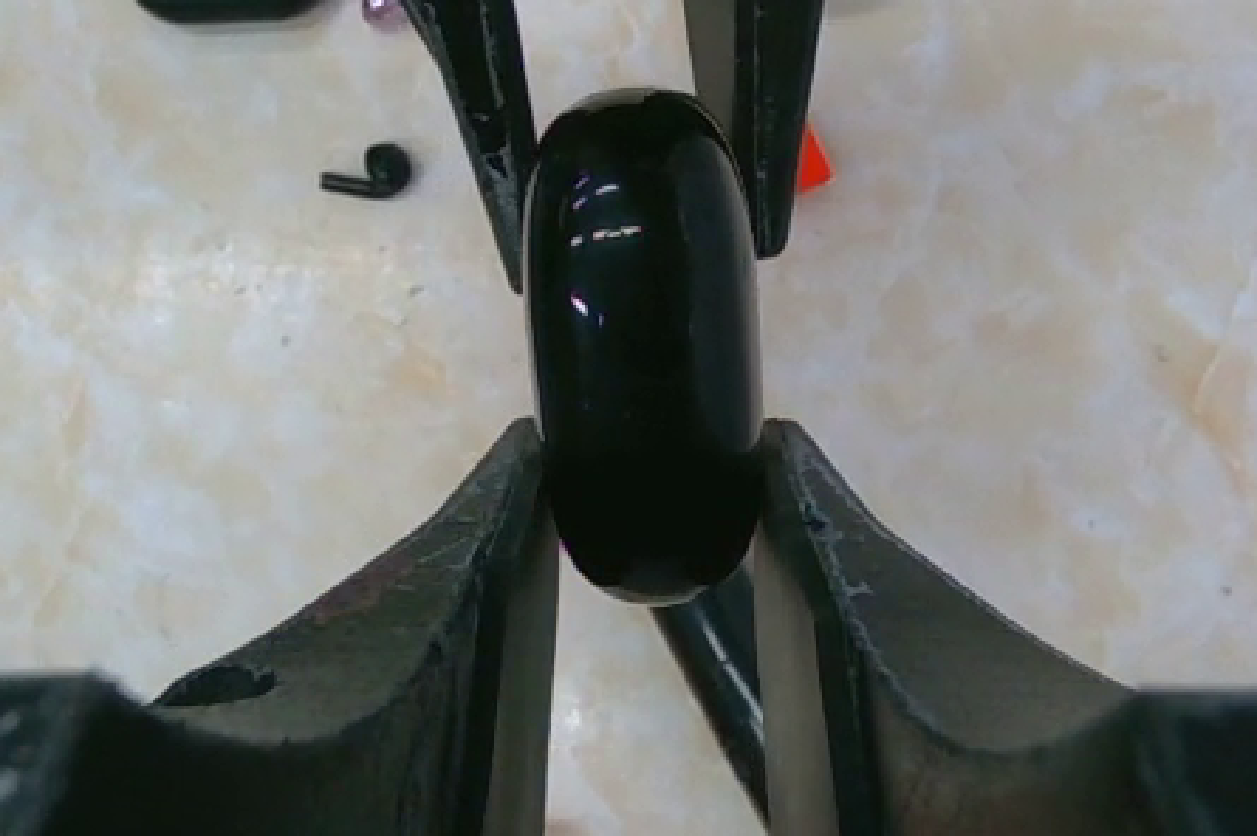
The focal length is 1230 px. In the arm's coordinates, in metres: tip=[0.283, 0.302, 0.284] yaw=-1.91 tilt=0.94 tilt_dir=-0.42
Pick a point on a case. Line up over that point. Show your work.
Case: at (642, 343)
Going straight down, the gripper lands at: (663, 447)
Offset right in the picture: about -0.005 m
Offset up in the picture: about 0.012 m
Picture right, in the arm's axes = (cos(yaw), sin(yaw)) = (cos(-1.91), sin(-1.91)) = (-0.333, -0.943)
Picture up, in the arm's axes = (-sin(yaw), cos(yaw)) = (0.943, -0.333)
Move = offset right * picture right + offset up * picture up = -0.005 * (-0.333, -0.943) + 0.012 * (0.943, -0.333) = (0.013, 0.001) m
Target = tip + move = (0.283, 0.302) + (0.013, 0.001) = (0.296, 0.303) m
Length of the move = sqrt(0.013^2 + 0.001^2) = 0.013 m
Lined up to begin with (within 0.02 m)? 0.013 < 0.02, so yes
